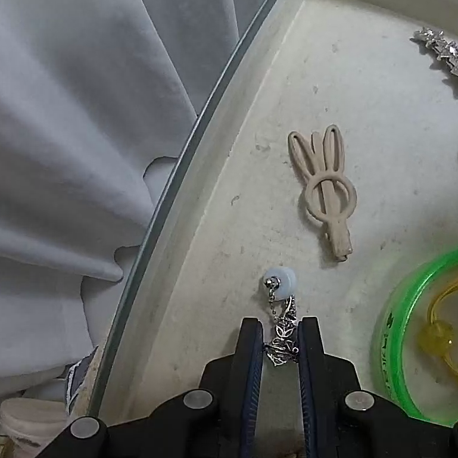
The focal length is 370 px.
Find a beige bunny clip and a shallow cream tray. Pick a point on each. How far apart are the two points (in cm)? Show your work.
Beige bunny clip: at (326, 192), depth ≈ 14.0 cm
Shallow cream tray: at (218, 114), depth ≈ 12.2 cm
Offset across the image ≈ 4.6 cm
Depth offset = 14.0 - 12.2 = 1.8 cm
Distance = √(offset across the image² + depth offset²) = √(4.6² + 1.8²) = 4.9 cm
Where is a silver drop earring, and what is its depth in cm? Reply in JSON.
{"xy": [282, 335], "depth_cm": 12.9}
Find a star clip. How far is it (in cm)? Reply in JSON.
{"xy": [454, 58], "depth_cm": 15.0}
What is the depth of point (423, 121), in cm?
14.7
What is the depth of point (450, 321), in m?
0.128
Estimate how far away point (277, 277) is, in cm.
13.4
